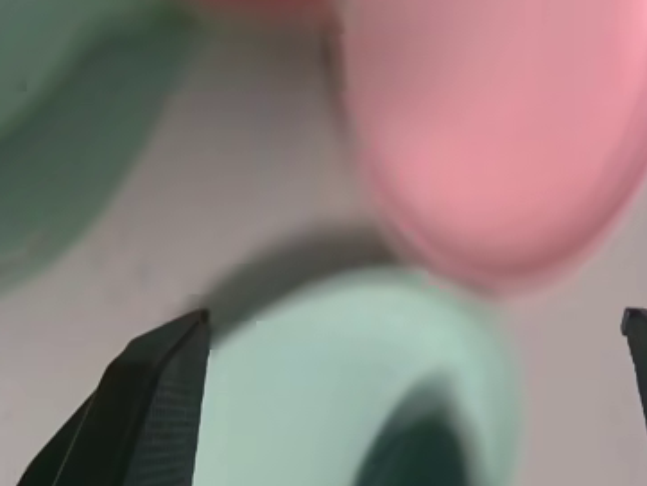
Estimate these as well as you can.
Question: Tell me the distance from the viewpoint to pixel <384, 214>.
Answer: 24.6 cm

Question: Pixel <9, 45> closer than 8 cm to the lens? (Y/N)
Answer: N

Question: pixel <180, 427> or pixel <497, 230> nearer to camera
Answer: Pixel <180, 427>

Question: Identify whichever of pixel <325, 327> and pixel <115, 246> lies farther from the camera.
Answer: Pixel <325, 327>

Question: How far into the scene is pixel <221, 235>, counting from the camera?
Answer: 21.7 cm

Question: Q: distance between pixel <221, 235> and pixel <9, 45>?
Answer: 7.5 cm

